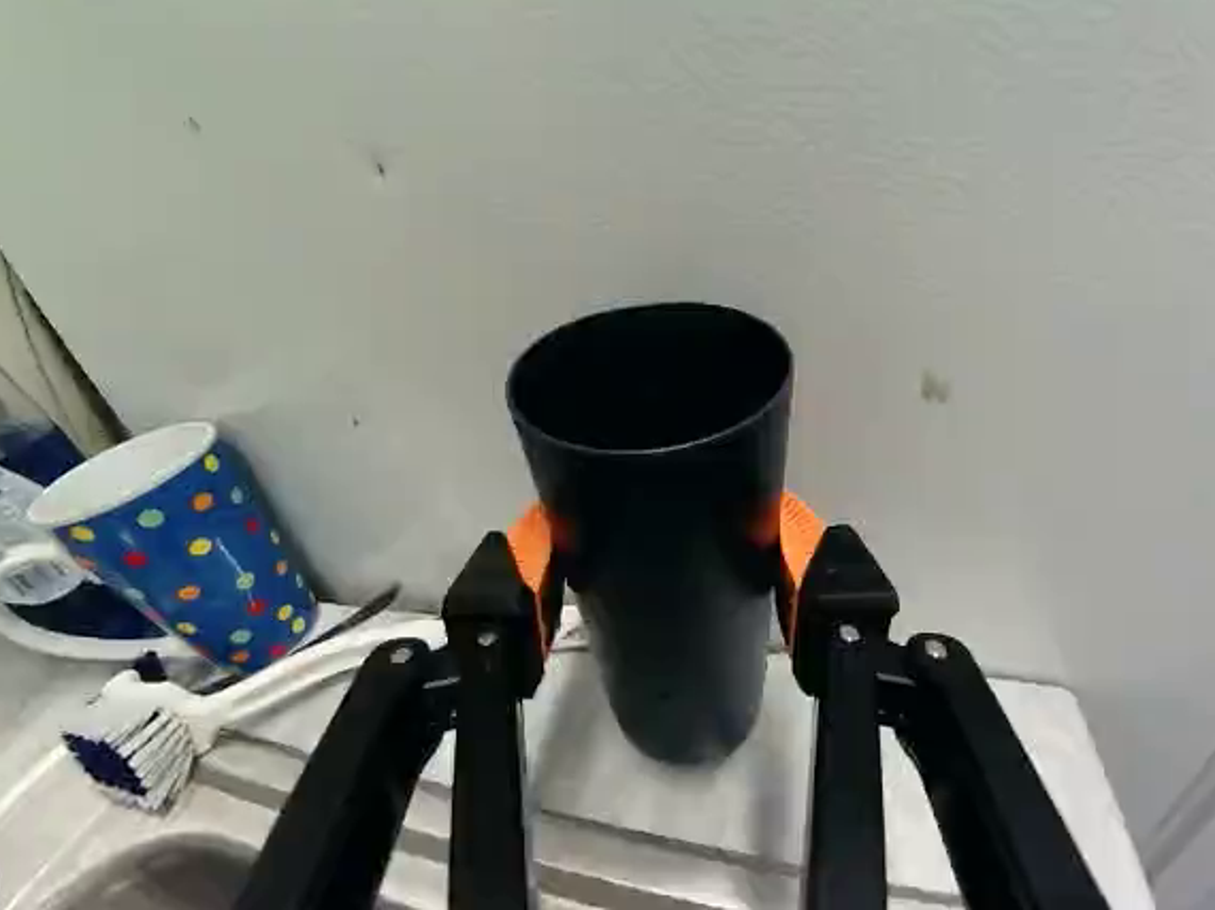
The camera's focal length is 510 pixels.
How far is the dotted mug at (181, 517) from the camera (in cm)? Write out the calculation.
Physical size ≈ 10.6 cm
Endpoints: (144, 613), (216, 430)
Size in the image = √((216 − 144)² + (613 − 430)²) = 197 px
Depth = focal length × physical size / size in the image = 510 × 10.6 / 197 = 27.4 cm
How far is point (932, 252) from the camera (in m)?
0.160
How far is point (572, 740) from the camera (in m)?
0.254
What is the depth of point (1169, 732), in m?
0.239
